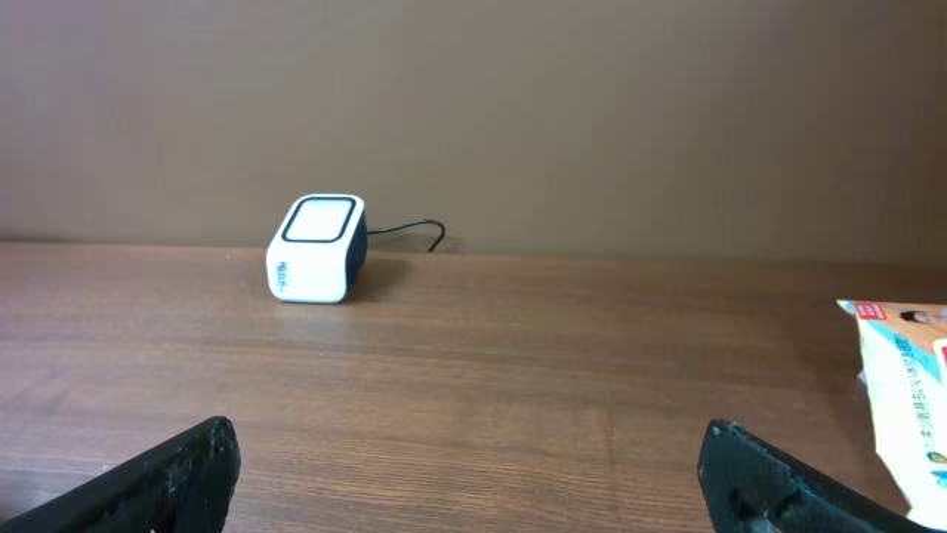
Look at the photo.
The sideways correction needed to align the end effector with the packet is thirty-three centimetres right.
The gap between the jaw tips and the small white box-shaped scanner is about forty-five centimetres.
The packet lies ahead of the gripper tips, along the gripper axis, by twenty-four centimetres.
